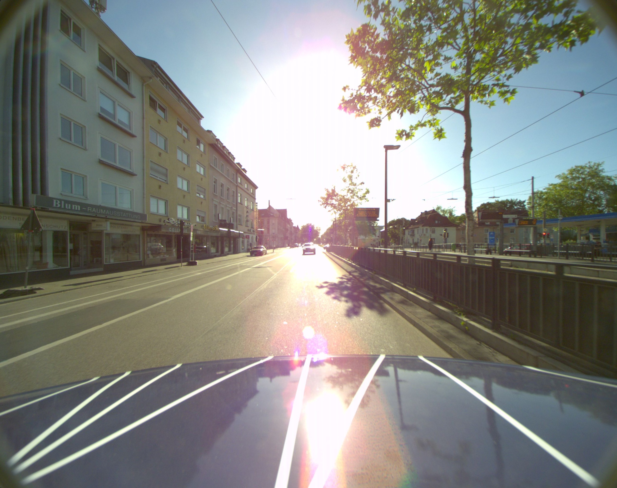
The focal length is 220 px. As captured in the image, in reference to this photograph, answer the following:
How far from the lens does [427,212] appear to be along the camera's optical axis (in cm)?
7864

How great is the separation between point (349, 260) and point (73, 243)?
17.0 meters

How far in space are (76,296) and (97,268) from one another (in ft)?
22.3

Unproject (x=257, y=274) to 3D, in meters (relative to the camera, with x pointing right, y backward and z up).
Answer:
(-3.00, -12.43, -1.61)

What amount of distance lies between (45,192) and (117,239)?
4498 millimetres

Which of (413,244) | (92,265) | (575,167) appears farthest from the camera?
(413,244)

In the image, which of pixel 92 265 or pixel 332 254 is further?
pixel 332 254

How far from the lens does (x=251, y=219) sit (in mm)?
45788

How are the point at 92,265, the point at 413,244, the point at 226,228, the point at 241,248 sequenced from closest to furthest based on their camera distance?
the point at 92,265
the point at 226,228
the point at 241,248
the point at 413,244

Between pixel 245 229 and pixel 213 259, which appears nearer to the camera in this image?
pixel 213 259

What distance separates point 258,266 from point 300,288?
363 inches

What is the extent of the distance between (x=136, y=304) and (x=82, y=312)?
45.8 inches

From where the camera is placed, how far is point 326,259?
2203cm

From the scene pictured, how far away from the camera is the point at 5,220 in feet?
29.6

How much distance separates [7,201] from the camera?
894 centimetres

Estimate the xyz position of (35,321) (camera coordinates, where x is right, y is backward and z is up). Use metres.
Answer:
(-6.71, -5.30, -1.83)

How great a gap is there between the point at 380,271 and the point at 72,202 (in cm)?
1600

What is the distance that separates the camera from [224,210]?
1244 inches

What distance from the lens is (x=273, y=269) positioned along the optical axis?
567 inches

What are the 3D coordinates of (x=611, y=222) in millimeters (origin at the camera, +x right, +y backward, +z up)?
(46177, -33156, 3606)

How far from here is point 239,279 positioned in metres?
10.7

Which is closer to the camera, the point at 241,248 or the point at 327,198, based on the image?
the point at 327,198

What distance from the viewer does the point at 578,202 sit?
42.1m
